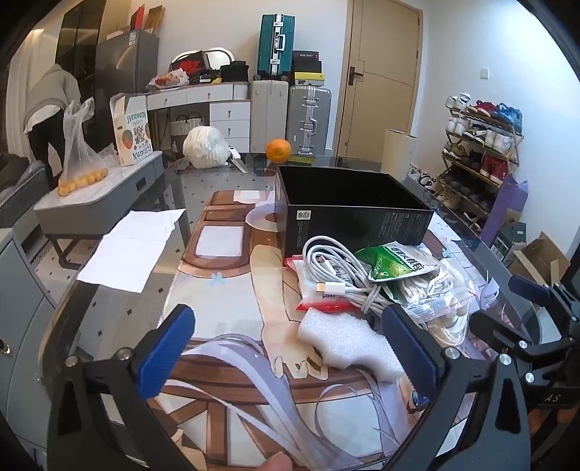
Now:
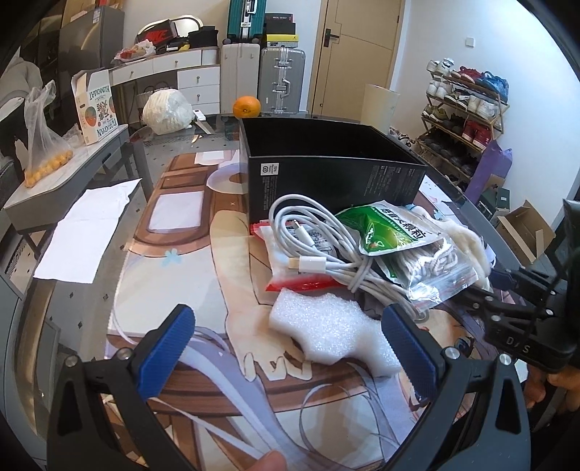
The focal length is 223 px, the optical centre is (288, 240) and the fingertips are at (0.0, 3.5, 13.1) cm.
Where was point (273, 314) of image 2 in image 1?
[301, 326]
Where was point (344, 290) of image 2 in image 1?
[358, 311]
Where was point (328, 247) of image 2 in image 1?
[346, 278]
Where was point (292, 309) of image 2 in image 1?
[316, 322]
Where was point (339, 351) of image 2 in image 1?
[351, 355]
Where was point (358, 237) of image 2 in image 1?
[369, 270]
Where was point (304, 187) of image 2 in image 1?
[330, 230]
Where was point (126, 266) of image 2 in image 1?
[175, 283]
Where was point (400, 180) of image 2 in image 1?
[409, 224]
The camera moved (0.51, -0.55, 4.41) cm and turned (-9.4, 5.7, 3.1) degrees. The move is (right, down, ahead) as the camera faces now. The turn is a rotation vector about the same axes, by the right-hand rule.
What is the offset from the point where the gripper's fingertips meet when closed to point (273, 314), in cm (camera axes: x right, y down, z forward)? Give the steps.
Match in image 1: (301, 326)
Lens distortion: small
Corrected for the turn = (301, 326) rotated by (9.4, -5.7, -3.1) degrees = (282, 286)
Parallax in y = 286 - 314 = -28 px
Pixels from centre = 286 - 240 = 46 px
Depth = (focal length · move down - pixels from centre · move ahead) / parallax = (223 · (-0.55) - 46 · 4.41) / (-28) = (-122.65 - 202.86) / (-28) = -325.51 / (-28) = 11.6 cm
Right of the camera ≈ -0.9 cm
Down from the camera ≈ 4.0 cm
From the fingertips = (right, down, depth) - fingertips = (-0.9, 4.0, 11.6) - (0.0, 3.5, 13.1) = (-0.9, 0.5, -1.5) cm
Between the fingers? yes
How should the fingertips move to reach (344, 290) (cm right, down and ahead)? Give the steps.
Match in image 1: (358, 311)
Lens distortion: too large to triangulate
Estimated depth ≈ 15.3 cm
Right of the camera = (x - centre x) · depth / focal length = (344 - 288) · 15.3 / 223 = 3.8 cm
Down from the camera = (y - centre y) · depth / focal length = (290 - 240) · 15.3 / 223 = 3.4 cm
From the fingertips = (right, down, depth) - fingertips = (3.8, 3.4, 15.3) - (0.0, 3.5, 13.1) = (3.8, -0.1, 2.2) cm
Between the fingers? no
